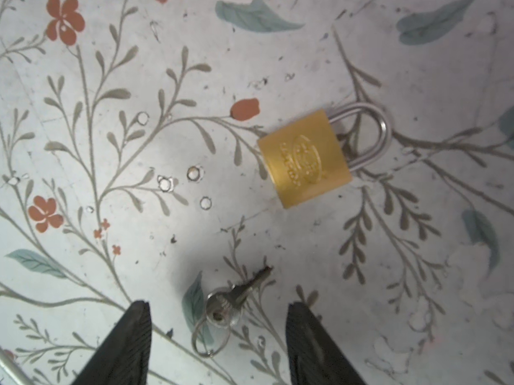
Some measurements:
Judging by the image, how wide do you think the brass padlock at pixel column 309, row 169 is?
1: 8.3 centimeters
2: 2.4 centimeters
3: 15.4 centimeters
4: 4.5 centimeters
Answer: 2
What is the length of the brass padlock at pixel column 309, row 169 at its widest or tallest, whichever is longer?
1: 6.8 centimeters
2: 4.5 centimeters
Answer: 2
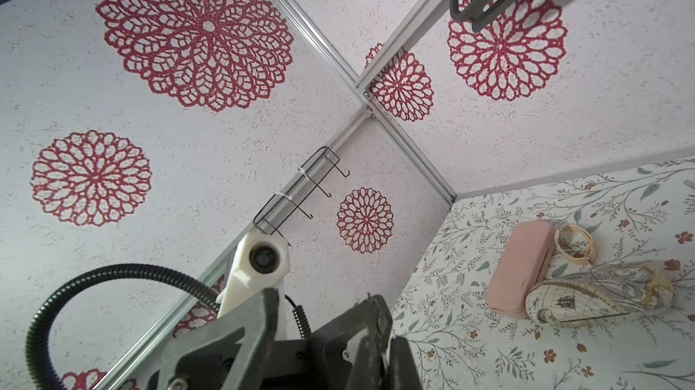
What is the length of the pink case at pixel column 521, row 268 at its widest or tallest, whichever is longer?
1: 25.2 centimeters
2: 16.7 centimeters
3: 38.1 centimeters
Answer: 2
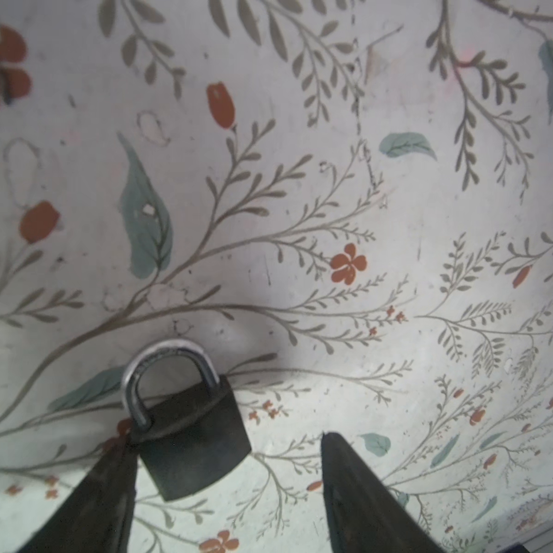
What is the length of the dark padlock at pixel column 189, row 438 at its widest or tallest, whichever is longer?
1: 4.5 centimeters
2: 2.7 centimeters
Answer: 1
